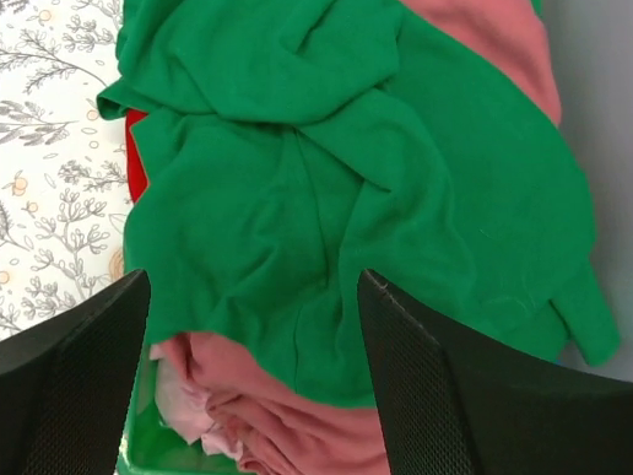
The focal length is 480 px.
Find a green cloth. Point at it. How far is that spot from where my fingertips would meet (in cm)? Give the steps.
Where the fingertips would meet: pixel (252, 280), depth: about 14.9 cm
Green cloth: pixel (323, 139), depth: about 20.1 cm
Ahead = object depth - fingertip depth = 20.1 - 14.9 = 5.2 cm
Right of the fingertips: about 2.9 cm
Down from the fingertips: about -5.2 cm
Distance = sqrt(ahead^2 + right^2 + down^2) = sqrt(5.2^2 + 2.9^2 + (-5.2)^2) = 7.9 cm
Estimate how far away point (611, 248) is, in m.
0.273
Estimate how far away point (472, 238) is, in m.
0.218
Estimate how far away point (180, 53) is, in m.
0.242
